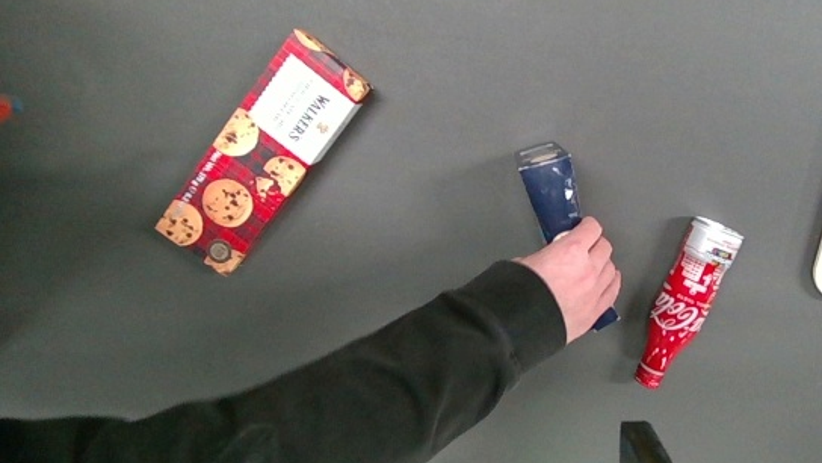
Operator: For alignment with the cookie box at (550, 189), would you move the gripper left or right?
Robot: right
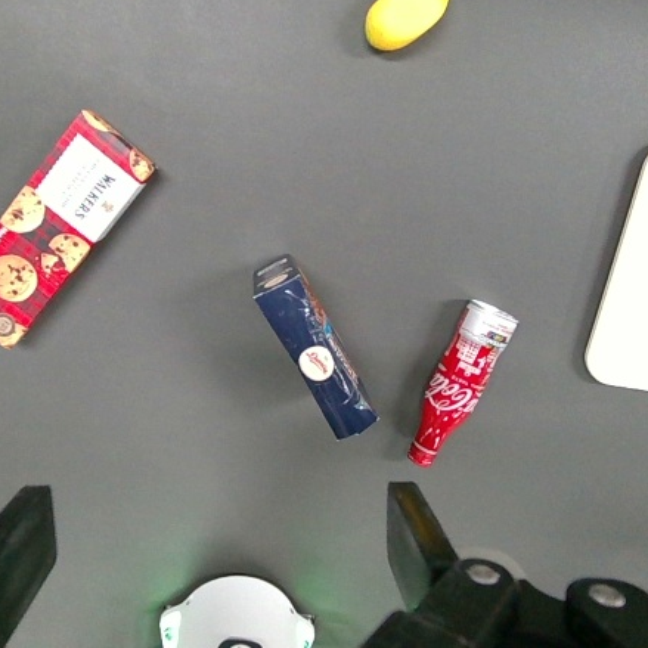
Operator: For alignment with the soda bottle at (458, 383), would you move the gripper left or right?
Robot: right
